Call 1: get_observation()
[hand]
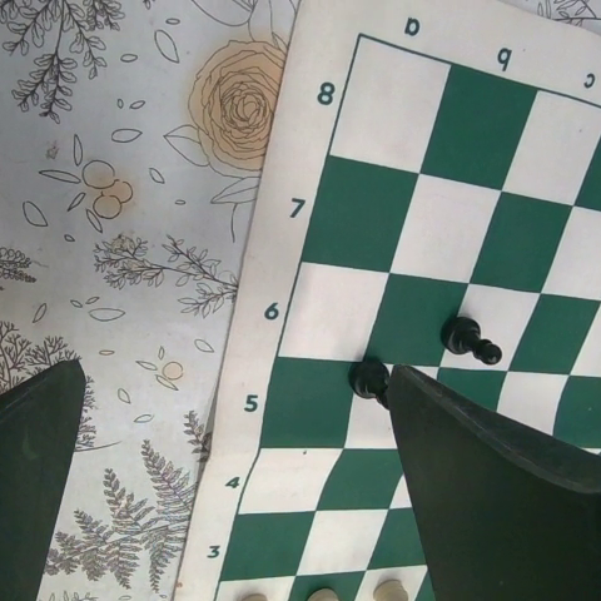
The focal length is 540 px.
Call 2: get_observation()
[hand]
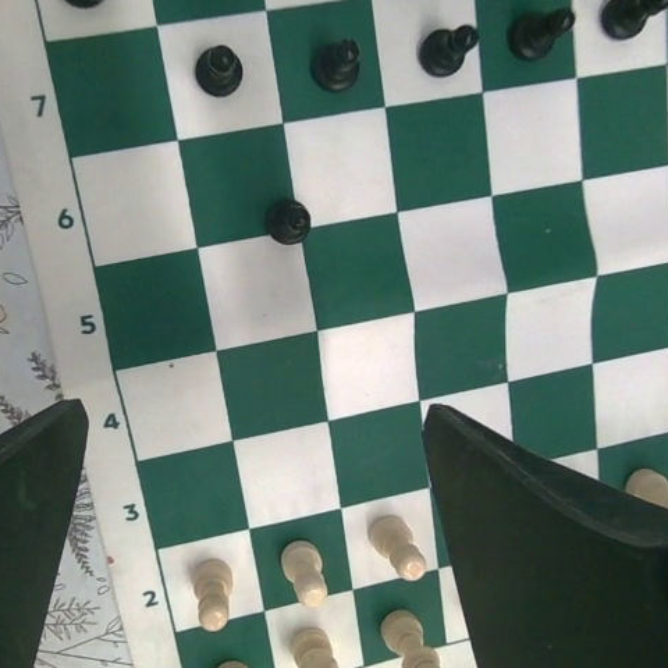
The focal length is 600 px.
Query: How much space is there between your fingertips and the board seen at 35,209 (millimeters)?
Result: approx. 112 mm
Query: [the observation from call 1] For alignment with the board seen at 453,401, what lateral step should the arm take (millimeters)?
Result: 45 mm to the right
